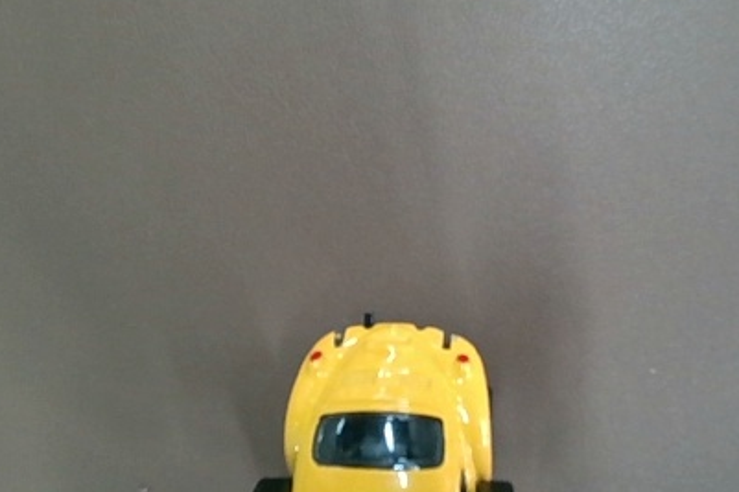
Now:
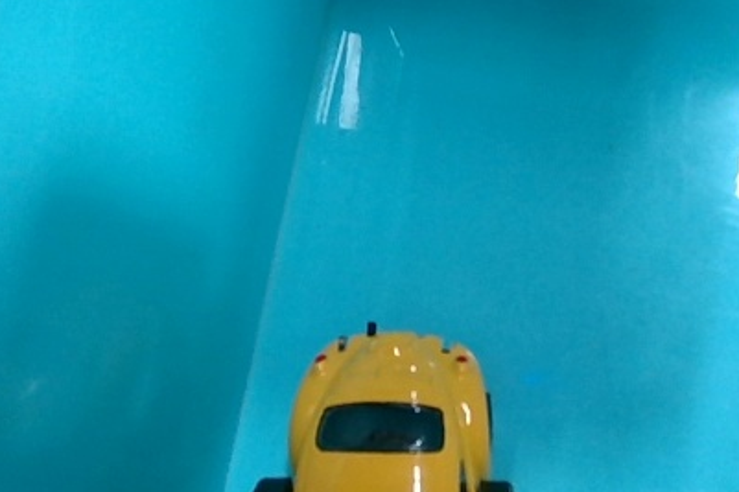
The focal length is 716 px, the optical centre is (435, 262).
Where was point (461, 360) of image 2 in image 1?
moved
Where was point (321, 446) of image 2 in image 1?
moved
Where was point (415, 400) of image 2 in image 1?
moved
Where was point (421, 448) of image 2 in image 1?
moved
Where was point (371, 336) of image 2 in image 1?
moved
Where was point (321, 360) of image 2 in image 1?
moved
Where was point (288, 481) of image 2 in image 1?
on the gripper
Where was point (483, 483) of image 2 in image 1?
on the gripper
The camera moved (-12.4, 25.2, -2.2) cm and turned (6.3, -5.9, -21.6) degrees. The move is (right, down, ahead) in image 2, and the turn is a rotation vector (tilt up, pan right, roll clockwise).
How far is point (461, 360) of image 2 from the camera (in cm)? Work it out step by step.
Match in image 1: it moved, so can't triangulate
Estimated depth ≈ 16.1 cm
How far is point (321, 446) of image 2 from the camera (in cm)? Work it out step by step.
Match in image 1: it moved, so can't triangulate
Estimated depth ≈ 14.2 cm
